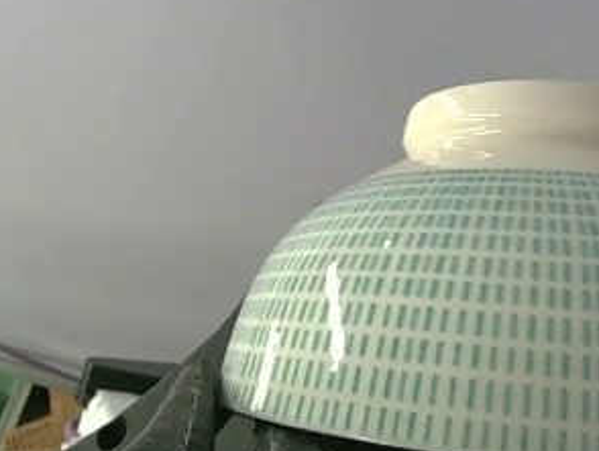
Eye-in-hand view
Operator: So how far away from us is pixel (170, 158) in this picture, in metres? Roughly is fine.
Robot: about 0.75 metres
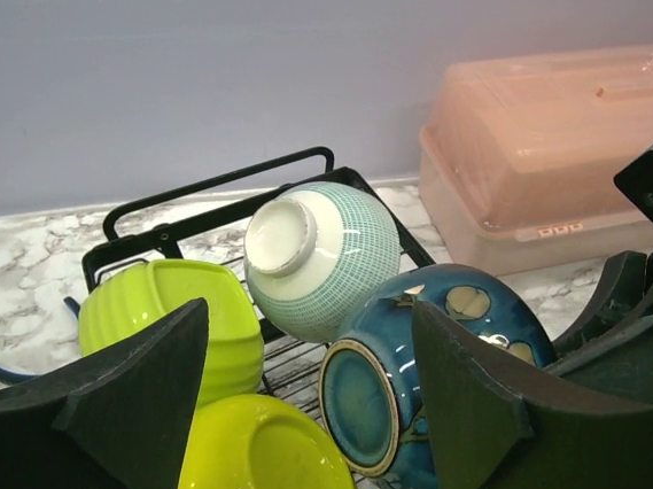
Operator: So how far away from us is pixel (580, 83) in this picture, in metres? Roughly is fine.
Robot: about 0.53 metres
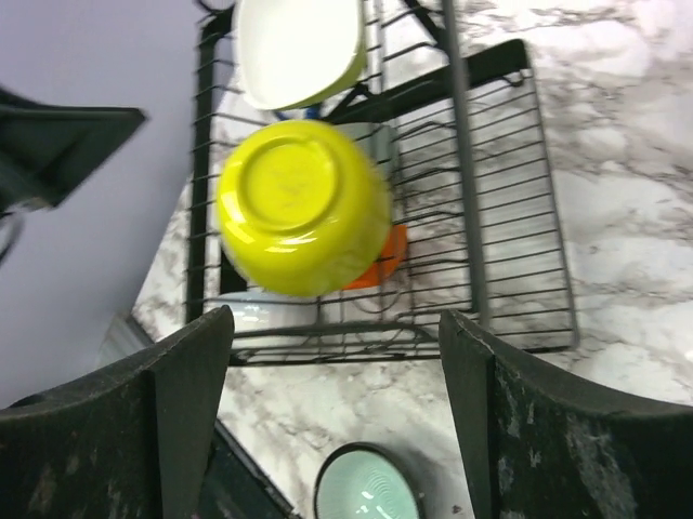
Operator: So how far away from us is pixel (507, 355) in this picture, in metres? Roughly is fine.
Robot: about 0.10 metres
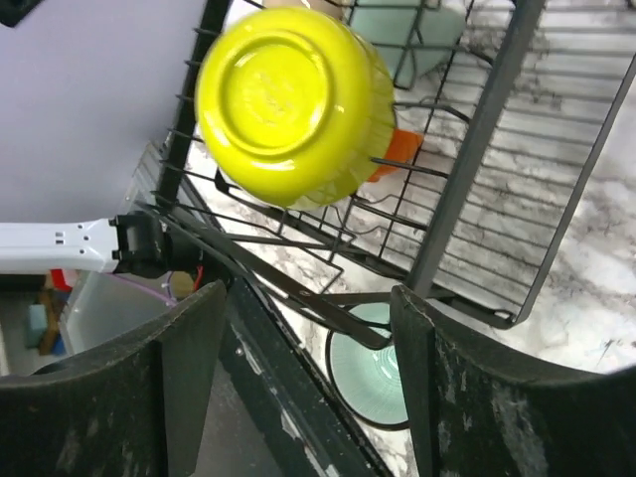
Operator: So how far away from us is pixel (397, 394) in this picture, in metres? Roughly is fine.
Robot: about 0.37 metres
